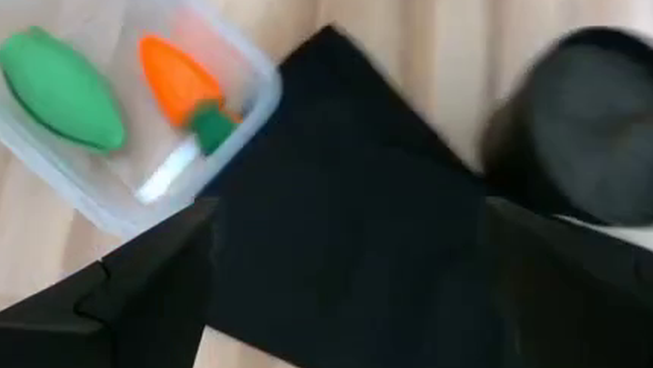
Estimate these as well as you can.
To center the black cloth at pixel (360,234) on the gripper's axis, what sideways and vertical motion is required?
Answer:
right: 2.1 cm and down: 12.4 cm
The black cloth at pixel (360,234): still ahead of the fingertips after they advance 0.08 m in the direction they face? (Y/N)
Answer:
Y
